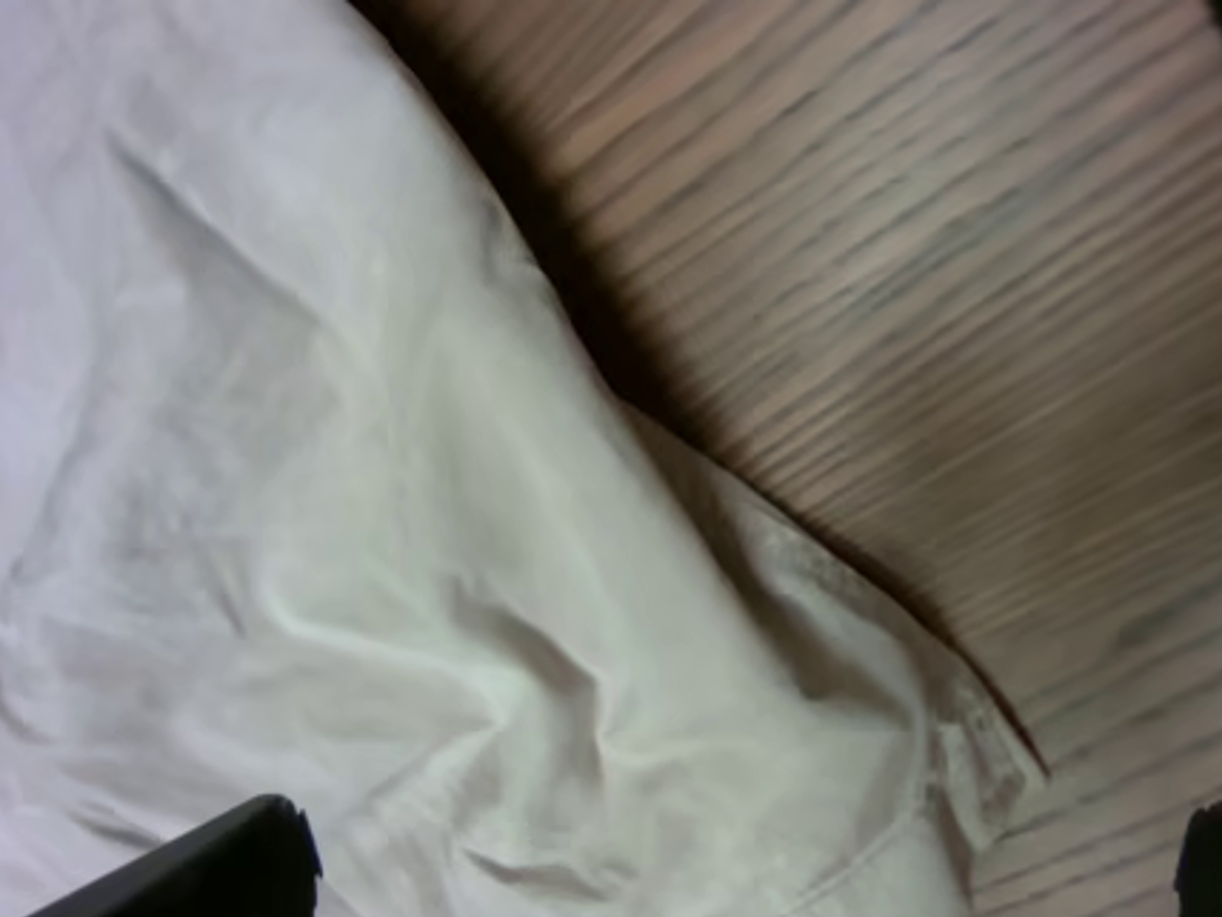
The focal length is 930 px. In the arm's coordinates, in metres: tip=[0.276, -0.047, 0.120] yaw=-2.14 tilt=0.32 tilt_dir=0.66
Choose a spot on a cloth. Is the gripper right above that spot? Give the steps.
Cloth: pixel (281, 544)
Where the gripper would land: (919, 492)
Offset right in the image ≈ -0.185 m
Offset up in the image ≈ -0.033 m
Image right, in the arm's axes = (cos(yaw), sin(yaw)) = (cos(-2.14), sin(-2.14)) = (-0.539, -0.842)
Image up, in the arm's axes = (-sin(yaw), cos(yaw)) = (0.842, -0.539)
Move = offset right × image right + offset up × image up = -0.185 × (-0.539, -0.842) + (-0.033) × (0.842, -0.539) = (0.072, 0.174) m
New position = tip + move = (0.276, -0.047) + (0.072, 0.174) = (0.348, 0.127) m
Distance to move = √(0.072² + 0.174²) = 0.188 m
Lined up (within 0.02 m)? 0.188 ≥ 0.02, so no
